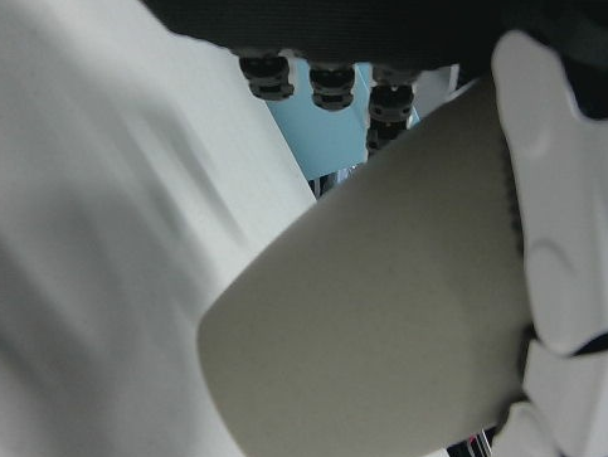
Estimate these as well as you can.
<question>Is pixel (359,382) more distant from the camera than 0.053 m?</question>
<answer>yes</answer>
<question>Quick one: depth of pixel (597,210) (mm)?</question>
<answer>71 mm</answer>
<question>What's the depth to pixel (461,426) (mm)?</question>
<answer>112 mm</answer>
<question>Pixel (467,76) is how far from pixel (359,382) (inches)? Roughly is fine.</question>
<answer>2 in</answer>
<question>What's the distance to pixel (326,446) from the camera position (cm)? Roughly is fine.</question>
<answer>12 cm</answer>
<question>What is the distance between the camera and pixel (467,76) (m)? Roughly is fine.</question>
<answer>0.10 m</answer>
